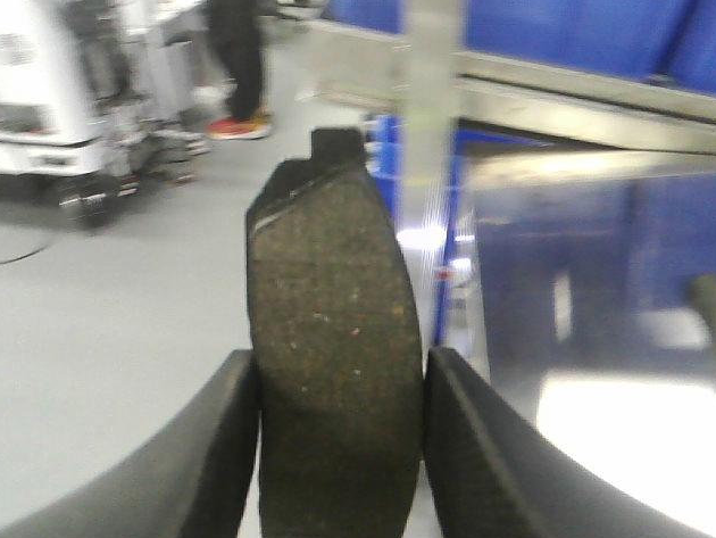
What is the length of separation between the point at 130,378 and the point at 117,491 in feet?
4.917

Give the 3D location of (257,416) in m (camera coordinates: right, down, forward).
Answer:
(-0.019, 0.028, 0.109)

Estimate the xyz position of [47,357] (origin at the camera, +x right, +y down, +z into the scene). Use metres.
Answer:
(-0.826, 0.235, 1.495)

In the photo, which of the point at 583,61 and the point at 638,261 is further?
the point at 583,61

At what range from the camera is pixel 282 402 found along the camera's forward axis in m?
0.110

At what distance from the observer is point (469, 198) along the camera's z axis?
612 millimetres

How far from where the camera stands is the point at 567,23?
755 millimetres

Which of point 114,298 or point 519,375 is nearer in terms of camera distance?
point 519,375

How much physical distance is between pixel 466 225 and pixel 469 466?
513 millimetres

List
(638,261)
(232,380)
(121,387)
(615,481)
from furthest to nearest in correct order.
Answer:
(121,387), (638,261), (615,481), (232,380)

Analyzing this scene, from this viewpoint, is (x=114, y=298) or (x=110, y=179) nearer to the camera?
(x=114, y=298)

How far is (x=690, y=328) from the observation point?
454 millimetres

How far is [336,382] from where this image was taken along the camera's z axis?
0.357ft

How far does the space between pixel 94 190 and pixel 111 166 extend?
0.102 meters

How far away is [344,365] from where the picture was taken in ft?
0.356

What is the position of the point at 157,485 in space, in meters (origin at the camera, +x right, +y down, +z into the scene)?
(-0.025, 0.027, 0.071)

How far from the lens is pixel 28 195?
200.7 centimetres

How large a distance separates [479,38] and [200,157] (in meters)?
1.812

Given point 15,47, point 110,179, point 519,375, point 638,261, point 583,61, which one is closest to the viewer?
point 519,375

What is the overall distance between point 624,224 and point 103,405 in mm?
1251

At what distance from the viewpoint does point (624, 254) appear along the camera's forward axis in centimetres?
53.1

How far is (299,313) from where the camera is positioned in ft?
0.357

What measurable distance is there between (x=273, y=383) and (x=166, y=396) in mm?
1396
